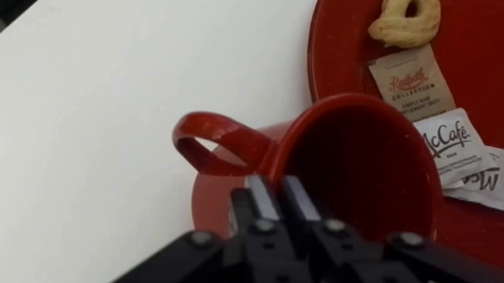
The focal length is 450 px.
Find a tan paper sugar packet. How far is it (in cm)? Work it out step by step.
Position in the image: (405, 72)
Edges: (397, 52), (426, 117)
Size in pixels = √((426 - 397)² + (117 - 52)²) = 71 px
Real size ≈ 4.6 cm
Depth = focal length × real size / size in pixels = 450 × 4.6 / 71 = 29.2 cm
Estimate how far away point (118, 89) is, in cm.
29.1
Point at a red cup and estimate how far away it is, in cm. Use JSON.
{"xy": [351, 148], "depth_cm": 22.9}
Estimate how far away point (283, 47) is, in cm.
29.8
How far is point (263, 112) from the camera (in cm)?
29.1
